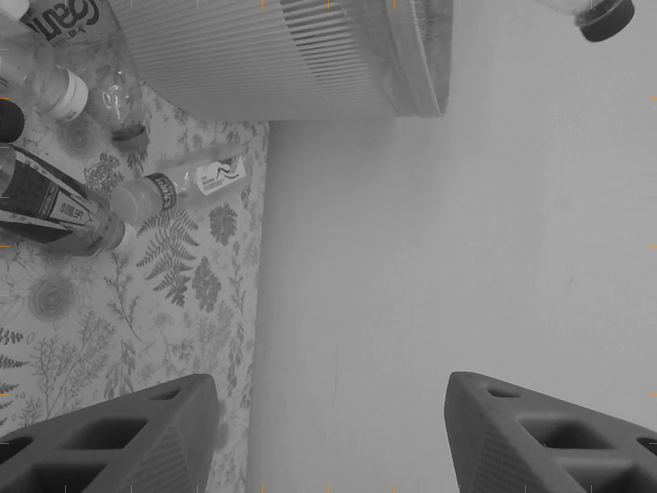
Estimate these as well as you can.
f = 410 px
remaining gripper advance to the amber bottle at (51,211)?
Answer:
8.0in
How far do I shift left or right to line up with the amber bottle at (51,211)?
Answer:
left by 8.0in
